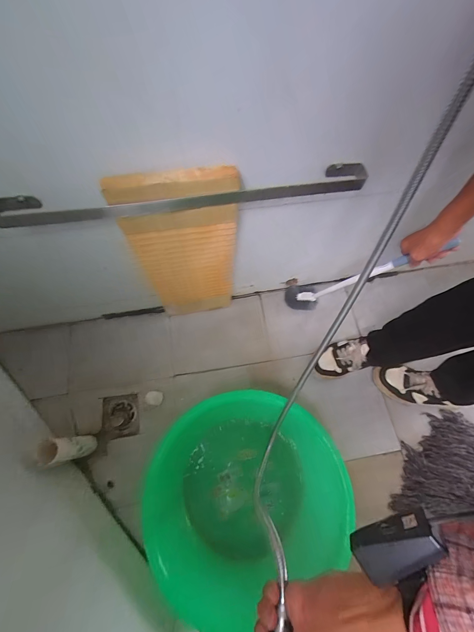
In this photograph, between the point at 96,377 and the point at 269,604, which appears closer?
the point at 269,604

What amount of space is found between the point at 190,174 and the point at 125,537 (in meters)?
0.807

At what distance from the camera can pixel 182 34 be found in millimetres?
193

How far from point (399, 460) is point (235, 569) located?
497 millimetres

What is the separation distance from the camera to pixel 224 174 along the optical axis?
38.3cm

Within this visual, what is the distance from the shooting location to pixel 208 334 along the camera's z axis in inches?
32.22

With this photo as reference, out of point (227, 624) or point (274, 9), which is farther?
point (227, 624)

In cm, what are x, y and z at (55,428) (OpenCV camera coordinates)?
(-49.2, 30.5, 70.1)

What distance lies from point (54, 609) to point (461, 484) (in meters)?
0.921

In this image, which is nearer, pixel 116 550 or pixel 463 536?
pixel 463 536

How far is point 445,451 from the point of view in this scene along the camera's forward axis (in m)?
0.688

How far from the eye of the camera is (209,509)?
0.640m

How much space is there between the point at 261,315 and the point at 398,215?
21.43 inches

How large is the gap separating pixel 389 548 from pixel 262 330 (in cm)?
64.7

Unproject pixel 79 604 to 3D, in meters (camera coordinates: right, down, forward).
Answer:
(-0.298, 0.547, 0.490)

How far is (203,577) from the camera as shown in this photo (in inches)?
21.69

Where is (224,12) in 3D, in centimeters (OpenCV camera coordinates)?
(-1.0, -25.1, 21.3)

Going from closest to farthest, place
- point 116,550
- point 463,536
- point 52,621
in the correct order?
point 463,536 < point 52,621 < point 116,550

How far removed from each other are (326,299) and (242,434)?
484mm

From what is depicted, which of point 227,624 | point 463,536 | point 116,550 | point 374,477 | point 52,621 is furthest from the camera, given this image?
point 374,477

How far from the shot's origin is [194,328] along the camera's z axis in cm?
81.6

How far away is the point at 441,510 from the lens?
62.9cm

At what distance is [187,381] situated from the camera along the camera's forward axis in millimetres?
767
